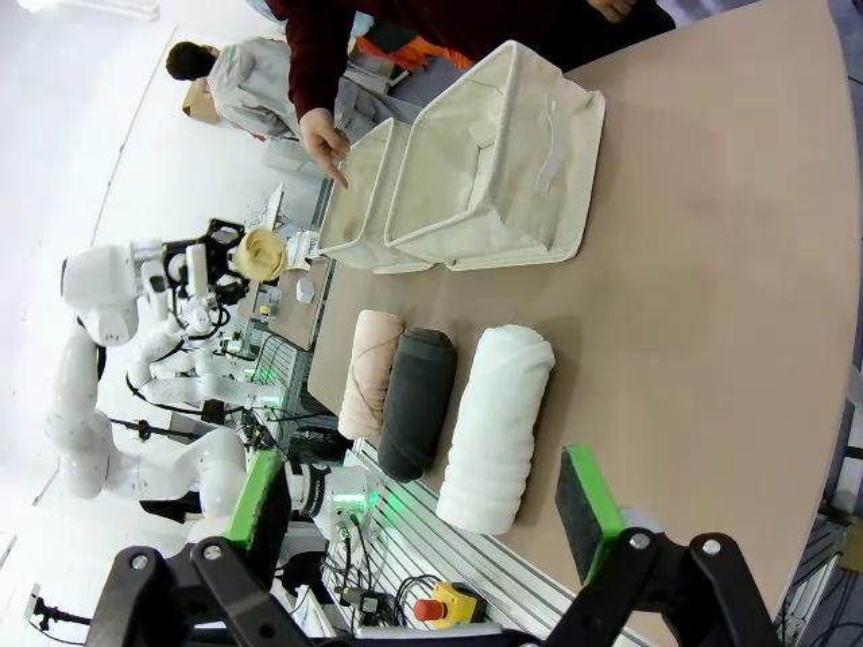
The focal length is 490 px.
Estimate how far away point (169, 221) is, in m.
4.473
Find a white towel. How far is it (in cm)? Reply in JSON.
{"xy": [514, 360], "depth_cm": 47.1}
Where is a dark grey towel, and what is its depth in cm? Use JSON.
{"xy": [424, 364], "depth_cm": 63.1}
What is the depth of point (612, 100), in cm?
50.7
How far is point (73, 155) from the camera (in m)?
3.808
